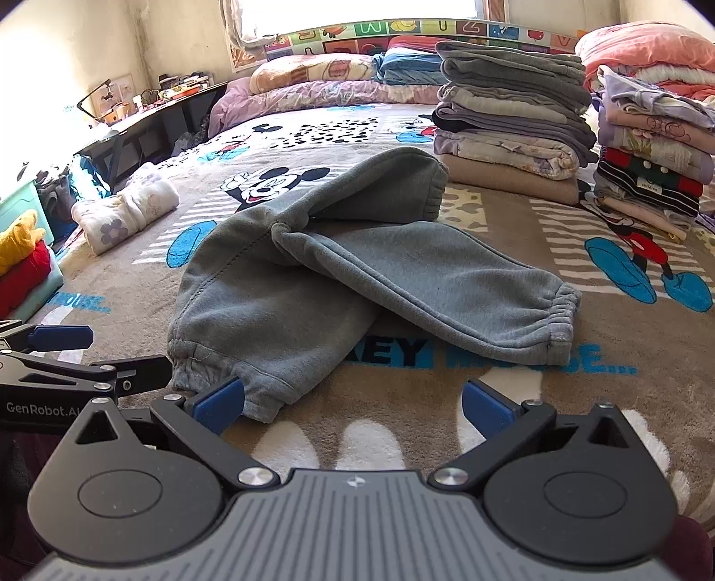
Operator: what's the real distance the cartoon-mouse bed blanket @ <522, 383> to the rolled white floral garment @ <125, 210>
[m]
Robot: 0.664 m.
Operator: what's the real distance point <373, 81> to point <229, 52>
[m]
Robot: 1.065 m.
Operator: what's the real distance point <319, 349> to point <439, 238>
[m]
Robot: 0.179 m.
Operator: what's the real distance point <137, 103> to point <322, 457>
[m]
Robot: 2.108 m.
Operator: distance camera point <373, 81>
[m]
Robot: 1.144 m.
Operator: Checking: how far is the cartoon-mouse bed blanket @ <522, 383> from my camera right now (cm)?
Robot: 23.4 cm.
